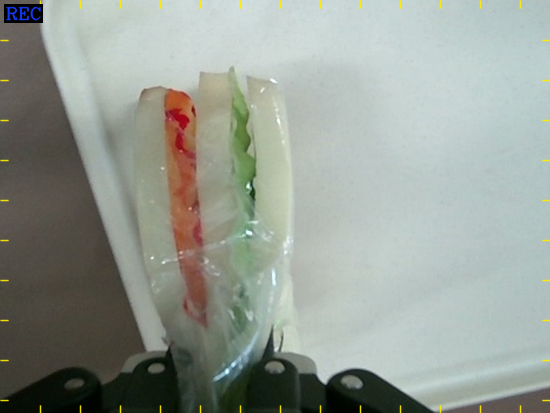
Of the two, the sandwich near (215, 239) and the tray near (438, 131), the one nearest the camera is the sandwich.
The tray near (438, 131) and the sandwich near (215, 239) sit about 14.6 cm from each other.
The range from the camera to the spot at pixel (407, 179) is 23.1 cm.
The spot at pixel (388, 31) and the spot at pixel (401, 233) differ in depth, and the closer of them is the spot at pixel (388, 31).
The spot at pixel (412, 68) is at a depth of 21.2 cm.
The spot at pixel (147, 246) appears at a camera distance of 12.5 cm.
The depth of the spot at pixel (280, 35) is 20.1 cm.
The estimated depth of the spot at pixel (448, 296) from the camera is 25.8 cm.
